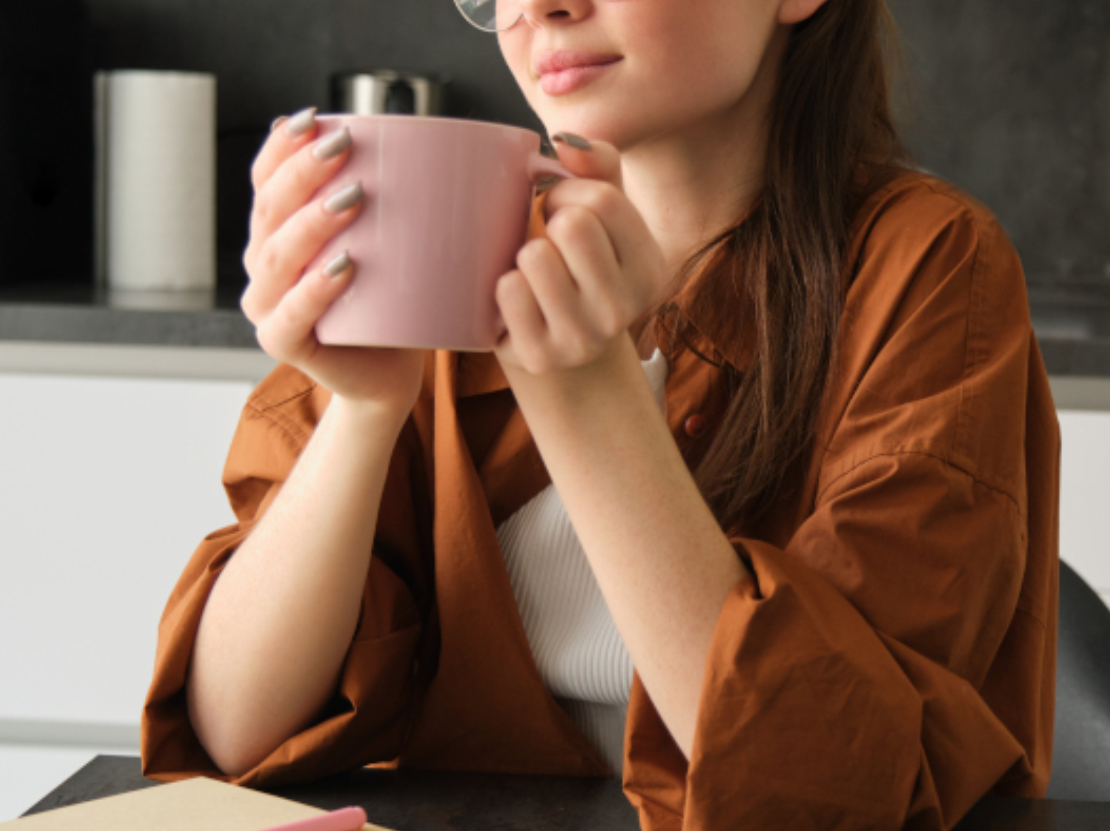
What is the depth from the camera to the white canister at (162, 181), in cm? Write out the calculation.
Edges: (155, 71), (154, 293)
Physical span across the view: about 33.4 cm
Apparent span = sqrt((155 - 154)^2 + (293 - 71)^2) = 222 px
Focal length: about 1430 px
Depth = focal length * physical span / apparent span = 1430 * 33.4 / 222 = 215.1 cm
